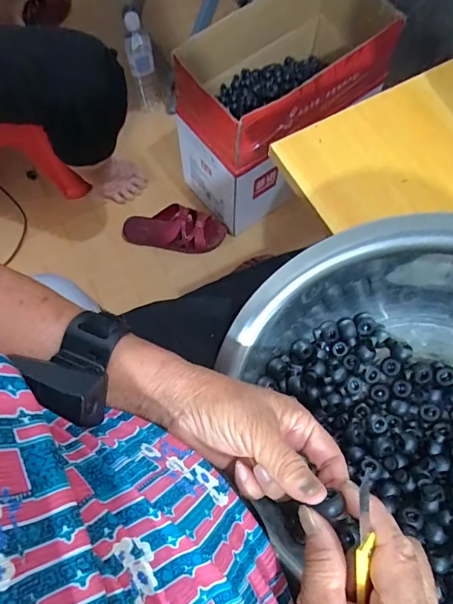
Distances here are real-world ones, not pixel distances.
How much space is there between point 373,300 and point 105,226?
2.631 ft

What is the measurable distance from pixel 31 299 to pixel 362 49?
30.32 inches

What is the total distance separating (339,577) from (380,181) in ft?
1.182

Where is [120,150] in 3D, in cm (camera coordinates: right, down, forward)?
(-27.7, -38.2, 112.6)

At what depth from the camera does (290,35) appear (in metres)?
0.948

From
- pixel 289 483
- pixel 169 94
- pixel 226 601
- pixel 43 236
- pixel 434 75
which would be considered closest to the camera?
pixel 226 601

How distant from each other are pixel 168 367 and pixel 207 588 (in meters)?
0.135

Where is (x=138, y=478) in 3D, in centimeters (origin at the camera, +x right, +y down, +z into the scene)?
(-4.8, 9.6, 20.9)

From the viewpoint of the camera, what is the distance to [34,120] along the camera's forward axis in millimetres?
650

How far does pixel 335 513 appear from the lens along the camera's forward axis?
9.03 inches

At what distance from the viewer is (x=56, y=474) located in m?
0.157

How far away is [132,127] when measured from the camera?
3.758ft

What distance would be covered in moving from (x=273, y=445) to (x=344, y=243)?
15.5 cm

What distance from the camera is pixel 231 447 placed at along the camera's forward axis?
252 mm

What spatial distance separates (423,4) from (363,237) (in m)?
0.861

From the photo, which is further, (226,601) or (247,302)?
(247,302)

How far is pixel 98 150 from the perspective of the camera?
710mm

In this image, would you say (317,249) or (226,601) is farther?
(317,249)

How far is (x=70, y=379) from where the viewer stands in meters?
0.238

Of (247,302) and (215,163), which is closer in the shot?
(247,302)

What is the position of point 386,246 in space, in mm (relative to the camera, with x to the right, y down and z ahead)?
(110, -36, 300)

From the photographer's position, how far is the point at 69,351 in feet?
0.884

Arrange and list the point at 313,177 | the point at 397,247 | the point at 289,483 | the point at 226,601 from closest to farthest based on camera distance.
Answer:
the point at 226,601 < the point at 289,483 < the point at 397,247 < the point at 313,177
